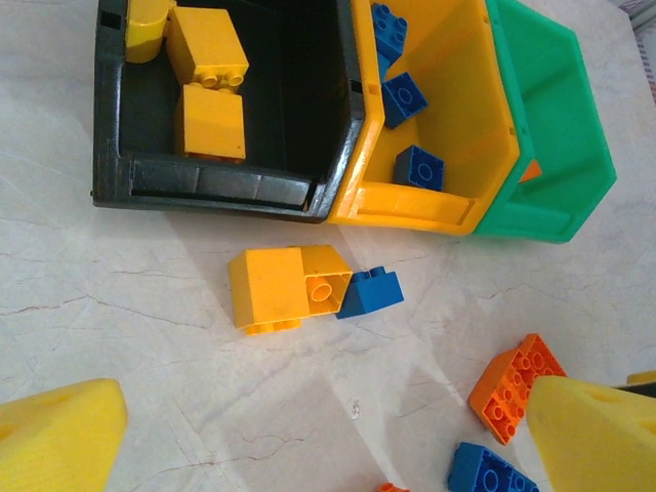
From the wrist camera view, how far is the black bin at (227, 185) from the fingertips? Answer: 13.7cm
